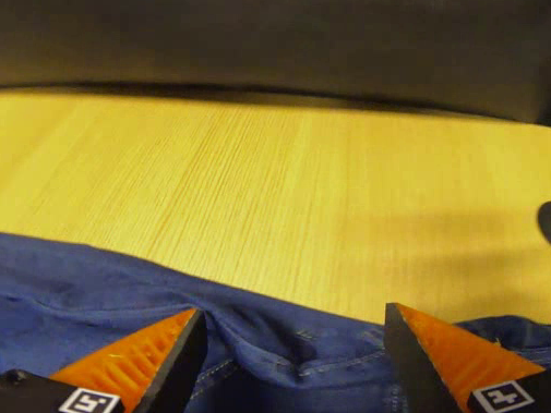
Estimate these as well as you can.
Seen from the camera, point (22, 376) lies at a depth of 7.1 centimeters.
In this photo, of point (136, 364) and point (342, 234), the one closer to the camera is point (136, 364).
Of point (224, 216) and point (318, 116), the camera is farther from point (318, 116).
From the viewpoint of this photo, point (515, 231) is 20.8 centimeters away.
The range from the camera to point (516, 118) is 28.5 centimeters.
In the real scene, point (516, 118) and point (136, 364) are separated by 37.0 centimeters, point to point.
